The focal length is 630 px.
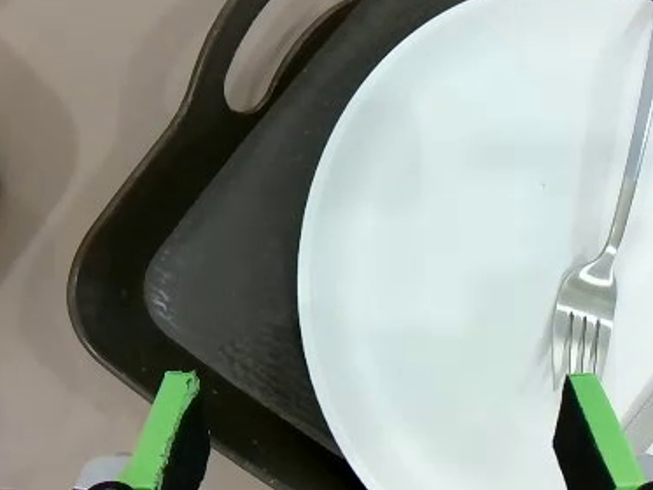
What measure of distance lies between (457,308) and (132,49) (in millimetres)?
170

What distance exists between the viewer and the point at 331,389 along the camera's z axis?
0.746 feet

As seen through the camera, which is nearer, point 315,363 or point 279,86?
point 315,363

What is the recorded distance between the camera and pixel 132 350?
0.731 feet

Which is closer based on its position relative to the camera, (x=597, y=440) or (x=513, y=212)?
(x=597, y=440)

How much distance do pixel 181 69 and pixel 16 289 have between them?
0.370ft

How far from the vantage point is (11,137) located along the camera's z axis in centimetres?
24.4

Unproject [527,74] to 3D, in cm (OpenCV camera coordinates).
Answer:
(8.2, -7.1, 24.7)

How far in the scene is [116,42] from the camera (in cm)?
25.0

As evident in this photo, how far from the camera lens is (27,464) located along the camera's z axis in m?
0.235

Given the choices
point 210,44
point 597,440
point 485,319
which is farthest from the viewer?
point 485,319

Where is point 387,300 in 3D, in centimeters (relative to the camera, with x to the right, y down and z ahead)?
(2.3, 2.1, 23.6)

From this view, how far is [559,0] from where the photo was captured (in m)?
0.243

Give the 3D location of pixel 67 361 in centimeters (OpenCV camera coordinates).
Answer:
(-10.5, 4.7, 24.0)

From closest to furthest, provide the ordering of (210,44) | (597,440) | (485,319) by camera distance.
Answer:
(597,440)
(210,44)
(485,319)

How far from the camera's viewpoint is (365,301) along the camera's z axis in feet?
0.766

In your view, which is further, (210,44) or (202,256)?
(202,256)

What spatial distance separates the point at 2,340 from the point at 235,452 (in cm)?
10.7

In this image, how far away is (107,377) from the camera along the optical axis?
0.241 metres

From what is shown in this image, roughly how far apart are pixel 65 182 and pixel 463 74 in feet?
0.545

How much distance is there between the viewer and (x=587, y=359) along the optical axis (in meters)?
0.244

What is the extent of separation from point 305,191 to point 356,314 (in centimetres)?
5.3
